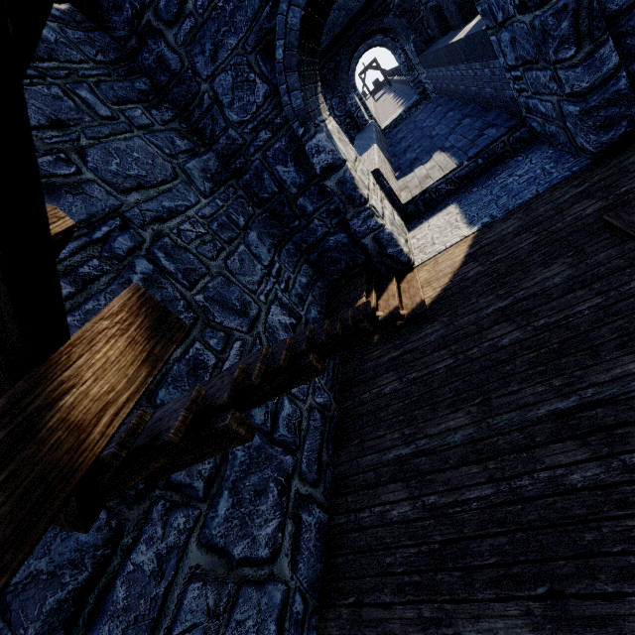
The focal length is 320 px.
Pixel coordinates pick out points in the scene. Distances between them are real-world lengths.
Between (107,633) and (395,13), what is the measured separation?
17894 mm

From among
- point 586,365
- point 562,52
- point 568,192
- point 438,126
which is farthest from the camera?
point 438,126

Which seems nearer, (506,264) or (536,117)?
(506,264)

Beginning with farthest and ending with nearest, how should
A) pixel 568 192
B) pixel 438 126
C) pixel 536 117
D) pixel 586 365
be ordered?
1. pixel 438 126
2. pixel 536 117
3. pixel 568 192
4. pixel 586 365

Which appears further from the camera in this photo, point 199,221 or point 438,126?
point 438,126

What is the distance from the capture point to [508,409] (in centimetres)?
294

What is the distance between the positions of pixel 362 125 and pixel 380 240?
11979 mm

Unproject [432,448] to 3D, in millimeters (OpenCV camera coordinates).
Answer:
(1148, 1317, 3180)

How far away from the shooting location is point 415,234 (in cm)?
683

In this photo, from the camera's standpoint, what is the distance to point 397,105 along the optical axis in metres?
25.6

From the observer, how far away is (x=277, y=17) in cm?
405

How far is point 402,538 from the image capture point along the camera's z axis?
2789mm

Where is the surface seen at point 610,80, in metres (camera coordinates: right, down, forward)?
(3.57, -2.88, 3.86)

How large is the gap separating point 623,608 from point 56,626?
3.06 metres

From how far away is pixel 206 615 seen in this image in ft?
7.13

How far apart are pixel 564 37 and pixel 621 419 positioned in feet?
14.1

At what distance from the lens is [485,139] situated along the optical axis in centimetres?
662

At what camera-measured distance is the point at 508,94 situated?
20.3 ft

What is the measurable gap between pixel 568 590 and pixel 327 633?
6.21ft

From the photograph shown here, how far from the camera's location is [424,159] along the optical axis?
8594mm

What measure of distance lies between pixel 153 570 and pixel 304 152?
5238 mm

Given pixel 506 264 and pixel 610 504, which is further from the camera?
pixel 506 264

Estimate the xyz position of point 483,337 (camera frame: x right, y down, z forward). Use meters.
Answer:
(1.94, 0.24, 3.70)
